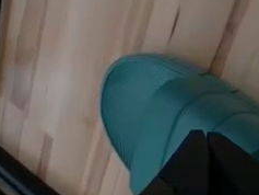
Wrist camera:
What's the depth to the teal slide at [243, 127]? 7.3 inches
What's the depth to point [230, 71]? 9.2 inches
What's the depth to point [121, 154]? 10.7 inches
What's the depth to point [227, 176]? 2.9 inches
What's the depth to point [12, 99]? 15.4 inches
